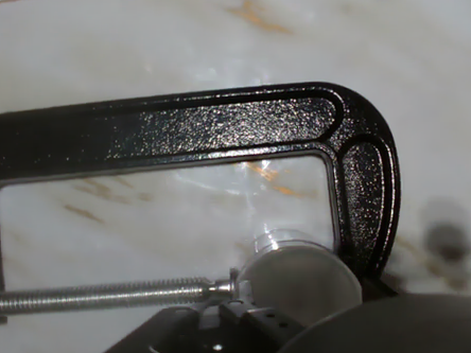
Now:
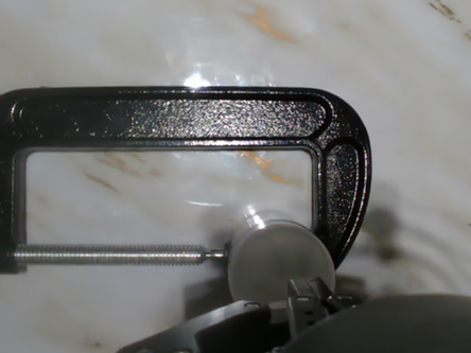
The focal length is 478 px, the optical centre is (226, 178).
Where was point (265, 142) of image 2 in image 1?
[267, 150]
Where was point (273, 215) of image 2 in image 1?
[285, 235]
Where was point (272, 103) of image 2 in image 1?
[271, 103]
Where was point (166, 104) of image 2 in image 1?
[148, 117]
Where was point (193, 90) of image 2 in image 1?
[177, 98]
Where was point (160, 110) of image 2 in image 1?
[142, 125]
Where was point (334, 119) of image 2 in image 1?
[347, 115]
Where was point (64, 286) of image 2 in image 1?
[49, 339]
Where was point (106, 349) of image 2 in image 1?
out of view
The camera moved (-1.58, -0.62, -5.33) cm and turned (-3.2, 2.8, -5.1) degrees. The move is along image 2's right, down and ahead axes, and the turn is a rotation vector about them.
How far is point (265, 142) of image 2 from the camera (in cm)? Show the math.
In image 1: (267, 150)
Lens distortion: small
With the camera's turn undone = (267, 150) rotated by (3.2, -2.8, 5.1) degrees = (247, 126)
Shift in x = 247 - 265 = -18 px
Pixels from centre = 247 - 226 = 21 px
Depth = (focal length × move right - pixels from centre × move ahead) / shift = (478 × (-1.58) - 21 × (-5.33)) / (-18) = (-755.24 - (-111.93)) / (-18) = -643.31 / (-18) = 35.7 cm
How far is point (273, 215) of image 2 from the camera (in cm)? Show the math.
In image 1: (285, 235)
Lens distortion: small
With the camera's turn undone = (285, 235) rotated by (3.2, -2.8, 5.1) degrees = (257, 212)
Shift in x = 257 - 273 = -16 px
Pixels from centre = 257 - 226 = 31 px
Depth = (focal length × move right - pixels from centre × move ahead) / shift = (478 × (-1.58) - 31 × (-5.33)) / (-16) = (-755.24 - (-165.23)) / (-16) = -590.01 / (-16) = 36.9 cm
